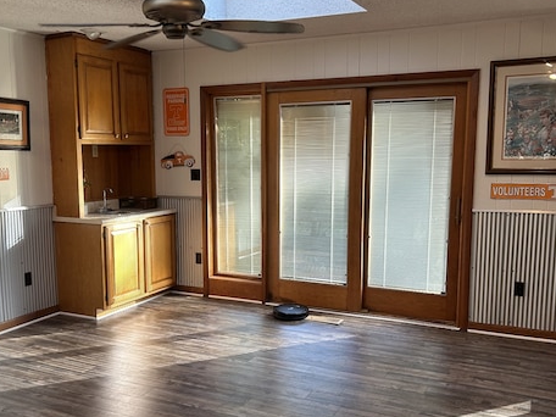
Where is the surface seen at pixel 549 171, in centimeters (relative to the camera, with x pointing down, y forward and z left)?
(-27, 436, -199)

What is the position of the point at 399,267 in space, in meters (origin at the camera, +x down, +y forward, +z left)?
(0.51, 4.97, -1.03)

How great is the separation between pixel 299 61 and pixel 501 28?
5.35ft

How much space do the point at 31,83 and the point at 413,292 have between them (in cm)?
363

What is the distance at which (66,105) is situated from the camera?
4864 millimetres

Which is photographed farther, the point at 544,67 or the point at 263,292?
the point at 263,292

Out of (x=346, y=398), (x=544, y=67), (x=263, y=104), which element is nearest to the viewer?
(x=346, y=398)

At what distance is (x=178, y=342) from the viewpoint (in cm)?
434

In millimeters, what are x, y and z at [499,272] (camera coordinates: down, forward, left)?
(502, 4581, -1722)

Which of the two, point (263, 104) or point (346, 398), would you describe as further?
point (263, 104)

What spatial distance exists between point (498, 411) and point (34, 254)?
3.75 meters

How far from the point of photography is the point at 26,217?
4.76 metres

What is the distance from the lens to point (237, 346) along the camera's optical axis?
4.24 metres

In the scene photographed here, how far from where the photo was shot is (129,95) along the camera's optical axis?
546 centimetres

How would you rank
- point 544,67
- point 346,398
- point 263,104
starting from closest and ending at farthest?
point 346,398
point 544,67
point 263,104

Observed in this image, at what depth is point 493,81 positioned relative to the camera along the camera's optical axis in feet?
14.7

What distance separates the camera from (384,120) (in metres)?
4.95

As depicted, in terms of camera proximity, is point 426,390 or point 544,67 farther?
point 544,67

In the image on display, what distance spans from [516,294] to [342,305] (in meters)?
1.44

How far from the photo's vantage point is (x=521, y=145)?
175 inches

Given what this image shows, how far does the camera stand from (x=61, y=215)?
5.00m

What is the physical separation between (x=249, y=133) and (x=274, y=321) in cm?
177

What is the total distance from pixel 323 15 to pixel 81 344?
9.87ft
